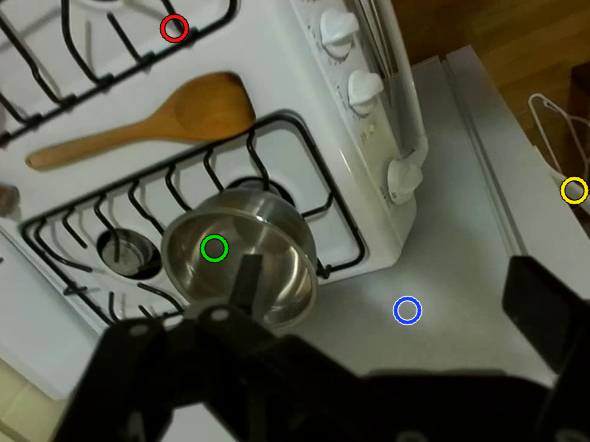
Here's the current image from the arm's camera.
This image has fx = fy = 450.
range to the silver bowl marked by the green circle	543 mm
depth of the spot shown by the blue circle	595 mm
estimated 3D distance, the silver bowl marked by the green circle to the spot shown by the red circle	245 mm
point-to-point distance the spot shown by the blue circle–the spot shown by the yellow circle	281 mm
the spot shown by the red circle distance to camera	460 mm
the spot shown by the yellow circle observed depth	609 mm
